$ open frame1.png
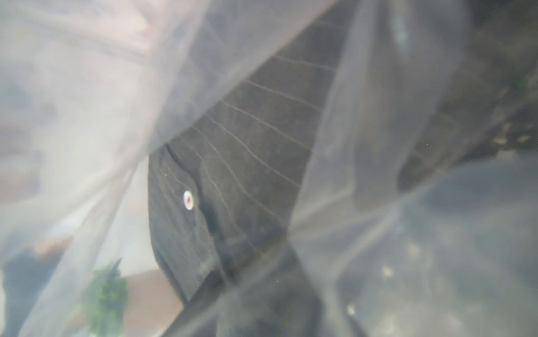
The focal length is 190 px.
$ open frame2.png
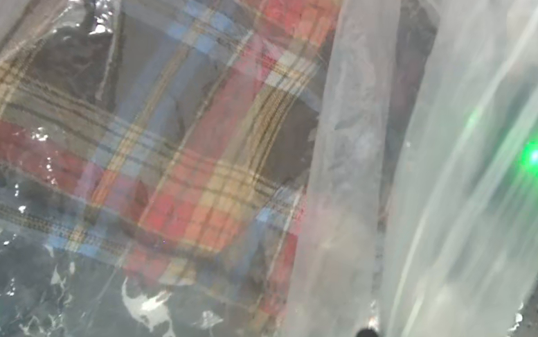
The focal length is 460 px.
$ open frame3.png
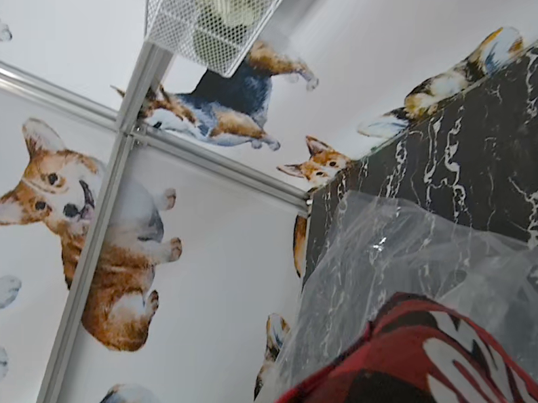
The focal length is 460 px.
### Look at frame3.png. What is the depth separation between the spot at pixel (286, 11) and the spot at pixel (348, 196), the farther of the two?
Around 22.4 cm, I think.

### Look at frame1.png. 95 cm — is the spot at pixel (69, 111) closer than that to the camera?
yes

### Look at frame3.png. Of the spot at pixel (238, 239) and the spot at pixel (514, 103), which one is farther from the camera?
That's the spot at pixel (238, 239).

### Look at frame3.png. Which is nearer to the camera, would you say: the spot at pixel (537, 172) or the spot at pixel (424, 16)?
the spot at pixel (537, 172)

